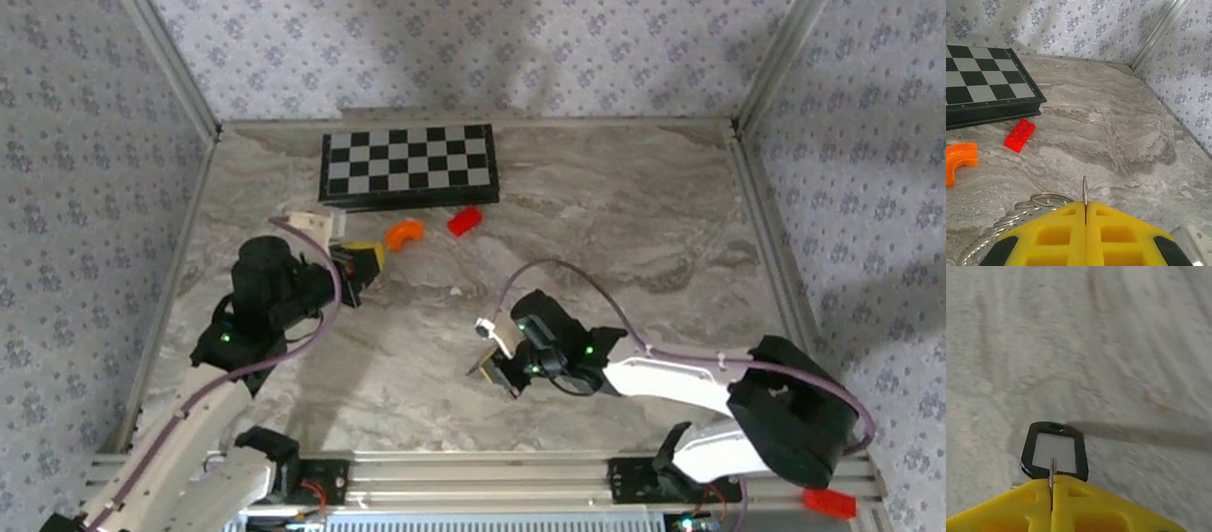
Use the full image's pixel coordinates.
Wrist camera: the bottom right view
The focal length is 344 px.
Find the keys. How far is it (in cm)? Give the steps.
Pixel: (1055, 451)
Edges: (1024, 449), (1085, 452)
Apparent size = √((1085 - 1024)² + (452 - 449)²) = 61 px
Real size ≈ 2.2 cm
Distance from the camera = focal length · real size / apparent size = 344 · 2.2 / 61 = 12.4 cm
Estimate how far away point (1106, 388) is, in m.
0.145
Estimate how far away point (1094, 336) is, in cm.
15.2
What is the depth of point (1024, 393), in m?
0.154
